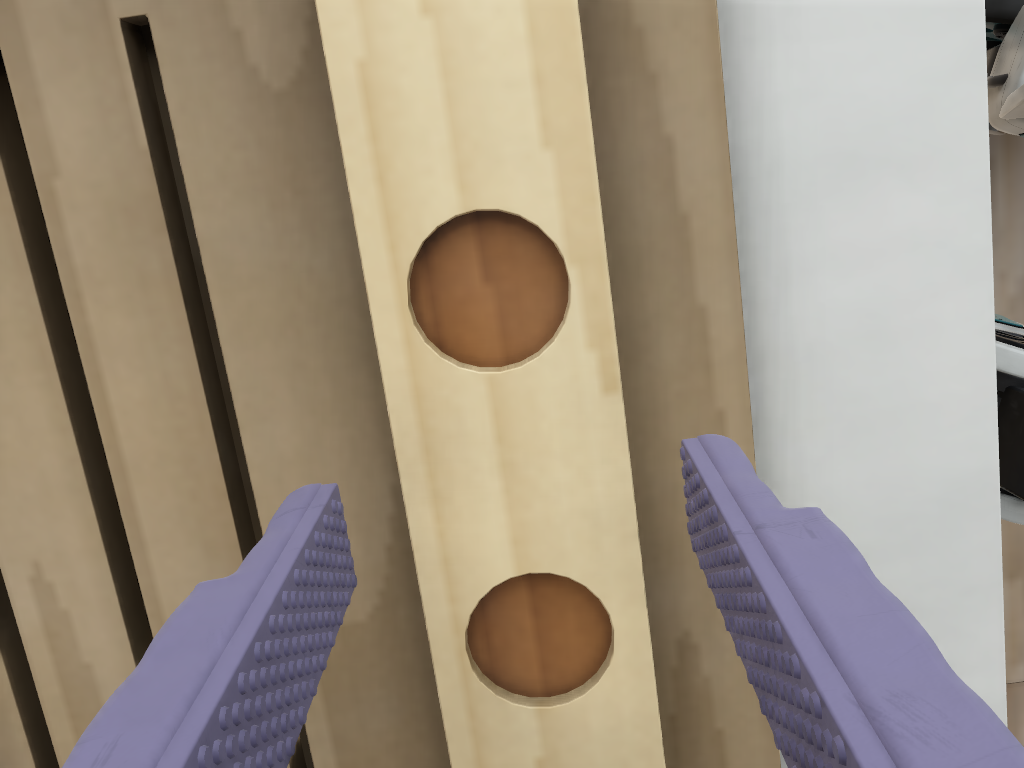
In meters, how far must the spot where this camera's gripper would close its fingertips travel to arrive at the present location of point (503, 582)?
0.044

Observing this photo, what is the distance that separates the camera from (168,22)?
235 mm

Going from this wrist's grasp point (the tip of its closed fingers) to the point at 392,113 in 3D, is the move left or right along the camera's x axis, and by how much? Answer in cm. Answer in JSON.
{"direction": "left", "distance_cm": 2.7}

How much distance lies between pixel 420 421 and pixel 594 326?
0.047 m

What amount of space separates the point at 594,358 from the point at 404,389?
45mm

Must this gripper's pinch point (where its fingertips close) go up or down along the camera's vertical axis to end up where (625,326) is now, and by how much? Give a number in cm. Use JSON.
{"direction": "up", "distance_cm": 4.3}

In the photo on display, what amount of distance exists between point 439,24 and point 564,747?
0.180 m

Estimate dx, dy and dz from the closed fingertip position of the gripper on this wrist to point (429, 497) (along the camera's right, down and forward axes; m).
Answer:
(-0.021, 0.000, 0.027)

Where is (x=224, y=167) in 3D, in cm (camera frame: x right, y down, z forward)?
(-7.3, -5.5, 24.3)

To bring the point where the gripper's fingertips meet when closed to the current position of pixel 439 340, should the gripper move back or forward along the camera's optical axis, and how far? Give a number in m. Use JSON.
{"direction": "forward", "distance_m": 0.022}

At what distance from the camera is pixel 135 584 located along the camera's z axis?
28.5cm

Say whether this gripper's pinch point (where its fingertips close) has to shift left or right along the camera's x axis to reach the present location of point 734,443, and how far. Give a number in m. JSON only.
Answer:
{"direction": "right", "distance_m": 0.045}

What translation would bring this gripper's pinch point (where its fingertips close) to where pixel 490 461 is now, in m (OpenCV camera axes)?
(-0.006, -0.009, 0.024)

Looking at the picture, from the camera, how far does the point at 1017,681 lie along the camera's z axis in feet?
3.907

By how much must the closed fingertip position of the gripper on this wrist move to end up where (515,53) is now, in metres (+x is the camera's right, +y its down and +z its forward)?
(0.000, -0.099, 0.001)

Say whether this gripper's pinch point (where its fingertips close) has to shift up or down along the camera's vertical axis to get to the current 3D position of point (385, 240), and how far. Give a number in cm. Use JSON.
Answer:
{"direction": "up", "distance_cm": 6.0}

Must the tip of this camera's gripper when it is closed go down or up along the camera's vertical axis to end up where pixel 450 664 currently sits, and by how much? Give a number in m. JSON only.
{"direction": "down", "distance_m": 0.044}

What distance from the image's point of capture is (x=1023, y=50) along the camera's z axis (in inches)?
27.87

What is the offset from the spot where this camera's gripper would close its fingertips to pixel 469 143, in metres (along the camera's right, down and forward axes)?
(-0.010, -0.081, 0.006)

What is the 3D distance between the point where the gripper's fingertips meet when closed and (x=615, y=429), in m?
0.037
